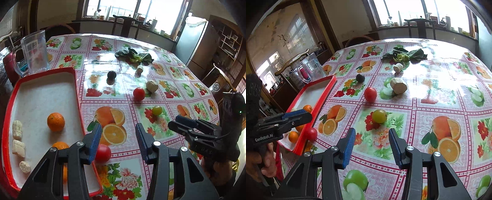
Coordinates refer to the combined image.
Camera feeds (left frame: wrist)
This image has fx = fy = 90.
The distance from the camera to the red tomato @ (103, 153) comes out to 13 cm.
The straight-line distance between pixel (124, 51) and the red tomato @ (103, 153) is 41 cm.
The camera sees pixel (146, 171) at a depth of 14 cm.
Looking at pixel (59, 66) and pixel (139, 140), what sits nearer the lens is pixel (139, 140).
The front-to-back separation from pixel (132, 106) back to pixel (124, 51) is 16 cm.
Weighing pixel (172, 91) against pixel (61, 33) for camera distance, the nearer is pixel (172, 91).
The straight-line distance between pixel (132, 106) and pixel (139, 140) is 14 cm.
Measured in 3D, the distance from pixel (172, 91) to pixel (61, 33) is 174 cm.
